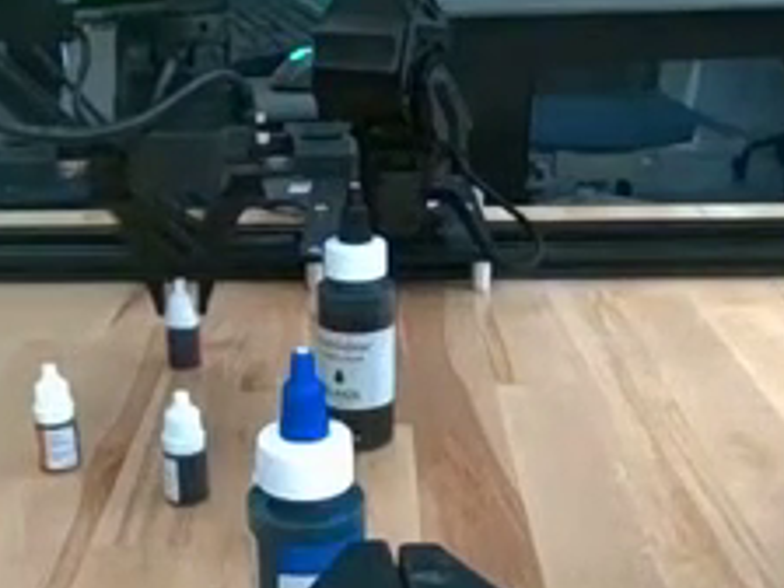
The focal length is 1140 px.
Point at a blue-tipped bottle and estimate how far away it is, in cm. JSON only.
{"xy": [302, 505], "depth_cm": 31.5}
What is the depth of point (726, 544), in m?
0.444
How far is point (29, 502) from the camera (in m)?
0.489
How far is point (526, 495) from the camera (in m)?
0.483
